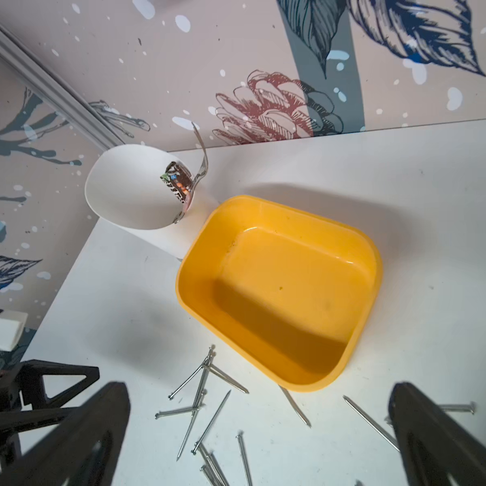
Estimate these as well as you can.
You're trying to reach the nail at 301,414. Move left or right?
Right

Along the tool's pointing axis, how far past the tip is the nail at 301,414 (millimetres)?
121 mm

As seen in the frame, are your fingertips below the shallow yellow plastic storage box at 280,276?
Yes

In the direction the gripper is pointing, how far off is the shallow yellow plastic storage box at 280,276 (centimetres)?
24.9 cm

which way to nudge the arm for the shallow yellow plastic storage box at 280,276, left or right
Right

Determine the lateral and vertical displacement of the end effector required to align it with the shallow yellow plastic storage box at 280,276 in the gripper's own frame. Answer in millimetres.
Right: 28 mm and down: 118 mm

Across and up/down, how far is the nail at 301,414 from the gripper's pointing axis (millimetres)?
Right: 46 mm and down: 196 mm

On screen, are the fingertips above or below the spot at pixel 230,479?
Above

